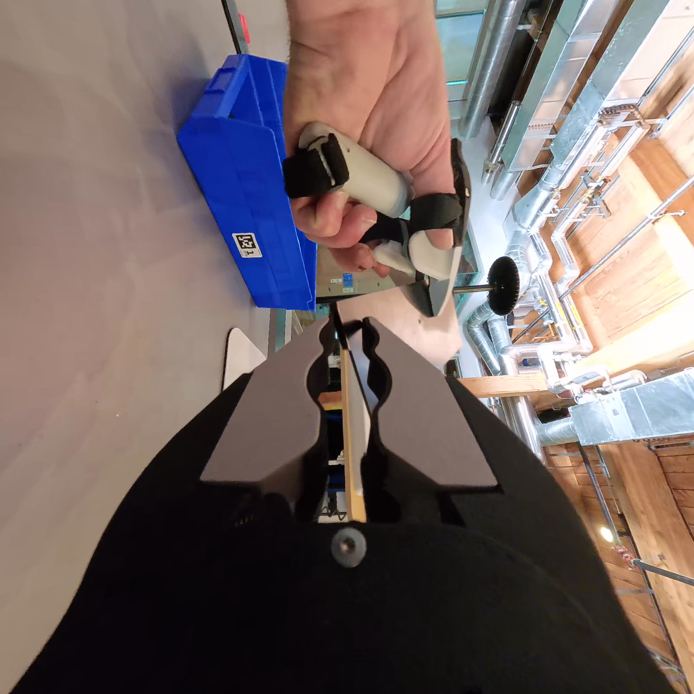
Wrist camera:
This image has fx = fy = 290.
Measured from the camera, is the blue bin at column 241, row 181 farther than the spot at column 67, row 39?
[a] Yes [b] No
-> a
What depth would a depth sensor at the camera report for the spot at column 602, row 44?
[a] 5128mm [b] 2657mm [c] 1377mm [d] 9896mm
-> b
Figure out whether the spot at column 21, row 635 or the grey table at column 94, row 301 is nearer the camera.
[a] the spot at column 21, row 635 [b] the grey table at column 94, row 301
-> a
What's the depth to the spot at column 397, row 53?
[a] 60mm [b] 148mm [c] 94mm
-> b
